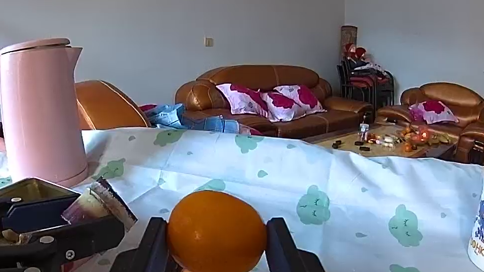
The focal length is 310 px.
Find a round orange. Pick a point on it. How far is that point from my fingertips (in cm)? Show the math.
Where the fingertips would meet: at (217, 231), depth: about 12.9 cm
Round orange: at (215, 232), depth: about 10.7 cm
Forward = object depth - fingertip depth = 10.7 - 12.9 = -2.2 cm
Right of the fingertips: about -0.1 cm
Down from the fingertips: about -0.6 cm
Distance = sqrt(forward^2 + right^2 + down^2) = sqrt((-2.2)^2 + (-0.1)^2 + (-0.6)^2) = 2.3 cm
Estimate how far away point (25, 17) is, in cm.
194.5
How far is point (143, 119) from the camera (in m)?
1.387
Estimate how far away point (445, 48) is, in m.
2.978
